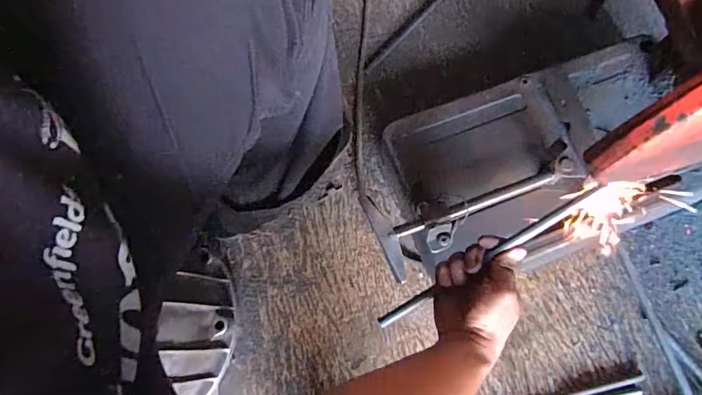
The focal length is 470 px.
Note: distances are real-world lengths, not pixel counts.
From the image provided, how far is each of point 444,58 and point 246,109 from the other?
0.480 metres

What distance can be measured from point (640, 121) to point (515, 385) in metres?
0.451

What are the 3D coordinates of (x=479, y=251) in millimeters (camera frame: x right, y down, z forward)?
(131, 55, 461)

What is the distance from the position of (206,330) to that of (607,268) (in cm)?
56.0

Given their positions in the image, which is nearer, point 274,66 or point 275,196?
point 274,66

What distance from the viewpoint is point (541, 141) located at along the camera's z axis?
623mm

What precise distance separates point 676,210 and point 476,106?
335mm

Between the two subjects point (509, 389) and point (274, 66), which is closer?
point (274, 66)

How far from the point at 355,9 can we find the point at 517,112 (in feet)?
1.108

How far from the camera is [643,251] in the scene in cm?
63.9

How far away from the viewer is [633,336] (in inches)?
24.04

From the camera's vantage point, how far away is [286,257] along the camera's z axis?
69.7 centimetres

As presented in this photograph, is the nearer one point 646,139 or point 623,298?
point 646,139

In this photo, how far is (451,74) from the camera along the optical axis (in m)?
0.754

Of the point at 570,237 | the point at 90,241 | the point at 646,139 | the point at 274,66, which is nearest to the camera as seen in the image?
the point at 90,241

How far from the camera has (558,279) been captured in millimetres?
642

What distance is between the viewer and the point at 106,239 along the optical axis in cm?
25.8

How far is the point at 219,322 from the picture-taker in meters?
0.634

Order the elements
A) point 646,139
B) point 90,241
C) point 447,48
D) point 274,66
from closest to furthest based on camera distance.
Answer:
point 90,241
point 646,139
point 274,66
point 447,48

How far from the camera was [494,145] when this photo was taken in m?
0.637

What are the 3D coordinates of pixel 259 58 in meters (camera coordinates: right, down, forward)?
(-0.067, -0.104, 0.360)

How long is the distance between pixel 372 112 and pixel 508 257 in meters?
0.373

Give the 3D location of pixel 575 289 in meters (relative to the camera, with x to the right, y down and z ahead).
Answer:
(0.323, 0.132, 0.637)
